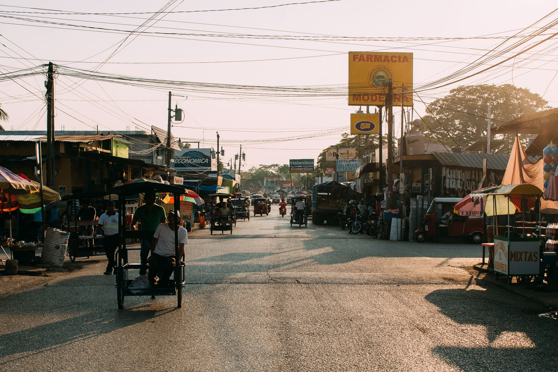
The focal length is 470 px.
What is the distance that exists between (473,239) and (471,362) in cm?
1695

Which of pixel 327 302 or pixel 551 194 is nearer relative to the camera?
pixel 327 302

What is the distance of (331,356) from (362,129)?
106 feet

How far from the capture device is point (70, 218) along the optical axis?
16.7m

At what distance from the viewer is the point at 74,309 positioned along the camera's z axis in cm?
766

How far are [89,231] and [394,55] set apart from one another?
93.8ft

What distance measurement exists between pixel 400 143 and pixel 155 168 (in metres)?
14.0

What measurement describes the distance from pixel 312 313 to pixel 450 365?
8.83 ft

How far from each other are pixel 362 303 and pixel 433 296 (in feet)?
5.71

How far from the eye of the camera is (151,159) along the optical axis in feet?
137

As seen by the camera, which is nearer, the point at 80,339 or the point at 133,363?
the point at 133,363

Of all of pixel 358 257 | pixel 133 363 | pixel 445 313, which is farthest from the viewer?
pixel 358 257

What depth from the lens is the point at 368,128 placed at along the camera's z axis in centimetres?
3634

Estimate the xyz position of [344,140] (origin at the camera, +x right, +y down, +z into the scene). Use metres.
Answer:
(8.84, -6.16, 62.97)

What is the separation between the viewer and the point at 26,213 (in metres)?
17.8

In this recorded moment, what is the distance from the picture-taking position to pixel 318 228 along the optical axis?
31.0 meters

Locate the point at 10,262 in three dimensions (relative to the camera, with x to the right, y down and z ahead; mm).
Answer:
(-6396, 1834, 11203)

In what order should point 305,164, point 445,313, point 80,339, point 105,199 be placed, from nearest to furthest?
point 80,339
point 445,313
point 105,199
point 305,164

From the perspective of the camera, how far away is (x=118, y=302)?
299 inches

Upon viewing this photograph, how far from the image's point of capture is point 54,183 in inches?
736

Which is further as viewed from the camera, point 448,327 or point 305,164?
point 305,164

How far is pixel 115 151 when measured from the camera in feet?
92.6

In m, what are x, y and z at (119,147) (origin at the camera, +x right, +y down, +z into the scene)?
(-9.94, -2.39, 29.25)
